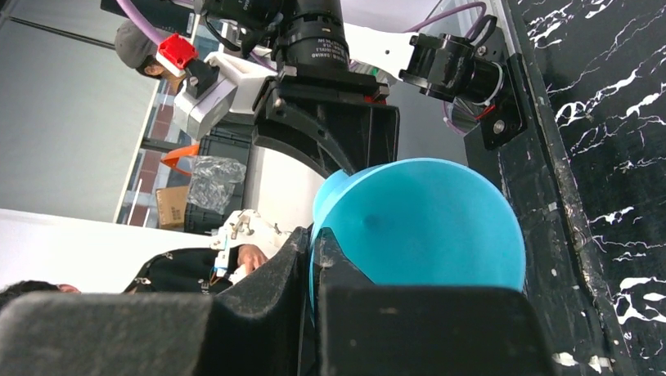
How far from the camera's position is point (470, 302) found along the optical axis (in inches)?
1.29

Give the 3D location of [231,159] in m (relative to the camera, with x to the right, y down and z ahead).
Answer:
(-0.668, -0.184, 2.320)

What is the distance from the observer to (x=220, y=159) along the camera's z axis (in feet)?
7.579

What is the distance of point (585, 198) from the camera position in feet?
1.246

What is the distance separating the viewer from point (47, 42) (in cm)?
264.0

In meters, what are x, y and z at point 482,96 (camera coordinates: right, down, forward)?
(0.219, -0.134, 0.522)

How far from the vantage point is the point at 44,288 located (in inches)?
34.69

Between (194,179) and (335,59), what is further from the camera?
(194,179)

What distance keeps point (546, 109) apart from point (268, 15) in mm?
367

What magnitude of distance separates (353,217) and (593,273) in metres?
0.320

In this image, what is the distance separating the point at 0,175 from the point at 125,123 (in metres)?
0.797

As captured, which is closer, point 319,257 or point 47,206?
point 319,257

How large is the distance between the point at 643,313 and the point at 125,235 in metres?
2.356

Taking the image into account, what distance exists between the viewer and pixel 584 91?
402mm

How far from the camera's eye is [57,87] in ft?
8.284

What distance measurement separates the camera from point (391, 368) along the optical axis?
0.096 ft

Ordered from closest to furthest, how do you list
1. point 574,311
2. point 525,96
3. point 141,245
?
1. point 574,311
2. point 525,96
3. point 141,245

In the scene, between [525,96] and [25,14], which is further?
[25,14]

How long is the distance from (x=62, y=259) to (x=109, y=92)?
1.352m

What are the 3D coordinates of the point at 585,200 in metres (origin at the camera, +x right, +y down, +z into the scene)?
(0.271, 0.014, 0.379)

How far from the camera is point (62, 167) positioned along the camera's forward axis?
231.6 cm

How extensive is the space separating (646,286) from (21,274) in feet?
8.182

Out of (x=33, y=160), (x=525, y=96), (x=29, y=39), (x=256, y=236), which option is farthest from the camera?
(x=29, y=39)
